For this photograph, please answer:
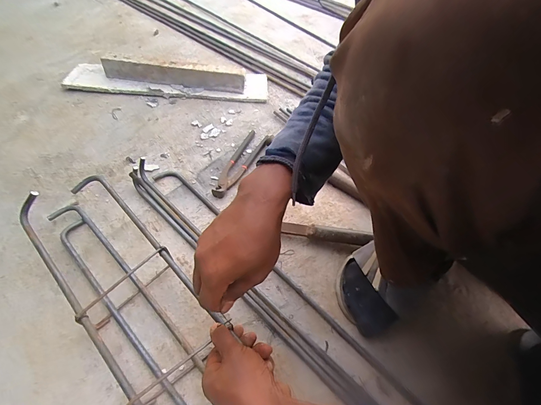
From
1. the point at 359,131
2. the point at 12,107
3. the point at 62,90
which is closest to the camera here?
the point at 359,131

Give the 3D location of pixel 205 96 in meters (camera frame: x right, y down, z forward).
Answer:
(-0.183, -0.299, 0.836)

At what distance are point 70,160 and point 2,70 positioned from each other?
45.7 cm

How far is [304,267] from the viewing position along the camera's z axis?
0.537 m

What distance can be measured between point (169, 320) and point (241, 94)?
24.91 inches

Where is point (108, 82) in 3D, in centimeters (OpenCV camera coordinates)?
(-45.3, -33.6, 82.9)

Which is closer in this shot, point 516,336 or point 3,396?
point 3,396

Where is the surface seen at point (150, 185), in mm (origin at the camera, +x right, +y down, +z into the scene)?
(-248, -36, 612)

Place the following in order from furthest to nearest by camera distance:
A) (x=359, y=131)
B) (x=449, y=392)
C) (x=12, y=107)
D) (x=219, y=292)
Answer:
(x=12, y=107) → (x=449, y=392) → (x=219, y=292) → (x=359, y=131)

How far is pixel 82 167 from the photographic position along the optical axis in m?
0.634

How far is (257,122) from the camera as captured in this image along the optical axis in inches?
31.19

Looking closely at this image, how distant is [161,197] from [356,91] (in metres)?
0.514

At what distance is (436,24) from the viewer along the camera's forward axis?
121 mm

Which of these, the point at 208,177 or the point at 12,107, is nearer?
the point at 208,177

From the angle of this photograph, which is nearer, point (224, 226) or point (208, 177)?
point (224, 226)

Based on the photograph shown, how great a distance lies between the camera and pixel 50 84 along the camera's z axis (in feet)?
2.723

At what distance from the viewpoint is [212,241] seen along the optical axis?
0.315 metres

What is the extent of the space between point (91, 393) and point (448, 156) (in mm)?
489

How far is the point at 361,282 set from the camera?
480 mm

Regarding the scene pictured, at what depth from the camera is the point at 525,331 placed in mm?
466

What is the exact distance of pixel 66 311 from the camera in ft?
1.473

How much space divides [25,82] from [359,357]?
1.049 metres

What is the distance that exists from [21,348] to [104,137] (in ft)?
1.535
